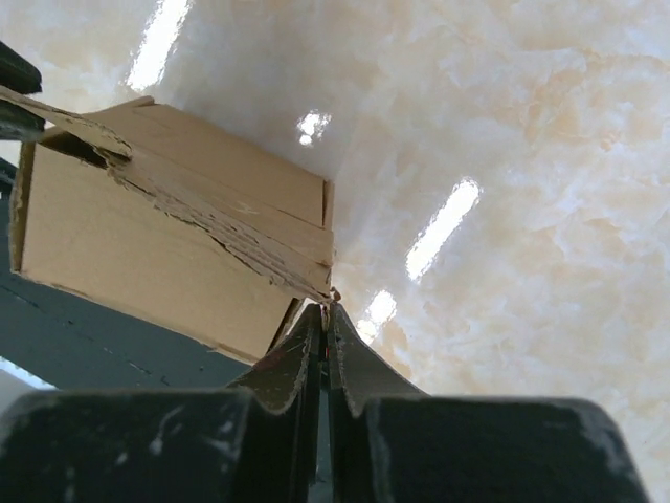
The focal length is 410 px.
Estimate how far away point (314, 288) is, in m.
0.134
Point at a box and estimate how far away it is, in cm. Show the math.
Pixel: (150, 214)
Opposite edges: (20, 162), (329, 280)
Size in the image = sqrt((329 - 20)**2 + (280 - 162)**2) = 331 px
True size ~ 11.7 cm
Distance from the camera = focal length * true size / size in the image = 410 * 11.7 / 331 = 14.5 cm
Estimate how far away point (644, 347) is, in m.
0.271
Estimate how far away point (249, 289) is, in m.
0.161
